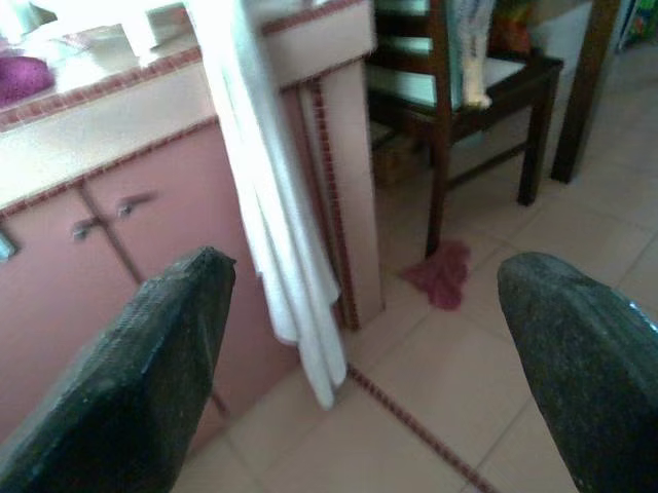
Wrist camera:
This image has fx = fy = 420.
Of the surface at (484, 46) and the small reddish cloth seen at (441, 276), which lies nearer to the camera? Of the surface at (484, 46) and the small reddish cloth seen at (441, 276), the lower depth value goes to the surface at (484, 46).
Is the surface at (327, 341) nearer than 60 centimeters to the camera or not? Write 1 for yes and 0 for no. 0
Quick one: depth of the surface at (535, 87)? The distance from the camera to the surface at (535, 87) is 98.5 centimeters.
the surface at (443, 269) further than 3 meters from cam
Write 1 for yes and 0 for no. 0
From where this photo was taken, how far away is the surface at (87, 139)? The surface at (87, 139) lies at roughly 43.3 centimeters from the camera.
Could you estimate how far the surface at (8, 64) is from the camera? In camera coordinates, the surface at (8, 64) has a depth of 41.8 centimeters.
